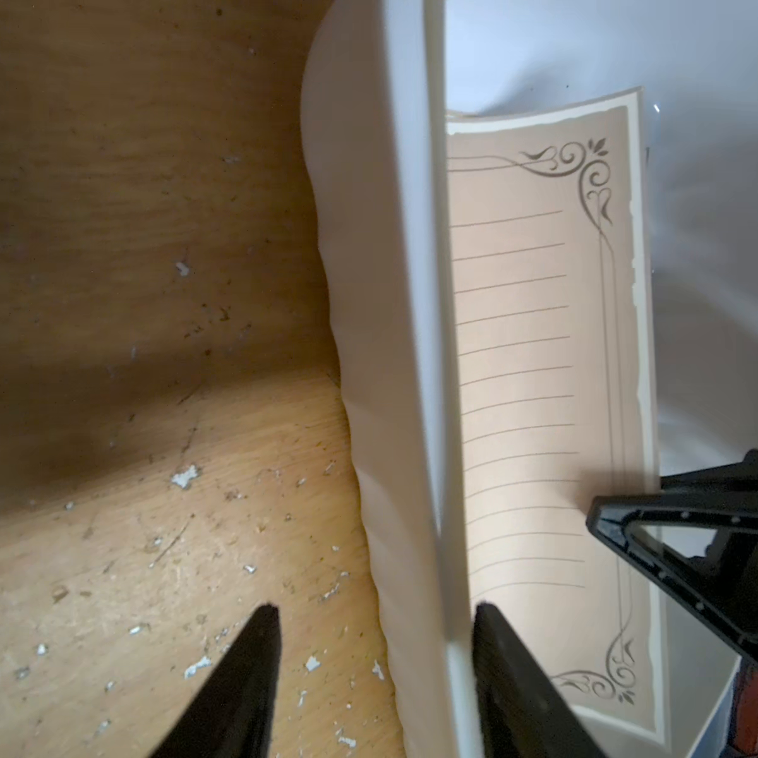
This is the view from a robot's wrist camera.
(1) how far forward must the claw go to be level with the paper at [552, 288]
Report lengths in cm. Roughly is fine. Leave out the unit.
Solution: 10
(2) how far left-right is the paper relative to the hand
Report lengths in cm. Roughly is fine. Leave out the unit. Positive means right.
Solution: 7
(3) Homework: in the wrist camera image, how far above or below the gripper axis is the paper, in cm? Roughly is fine. Leave out the unit. Use signs: + is up.
Solution: 4
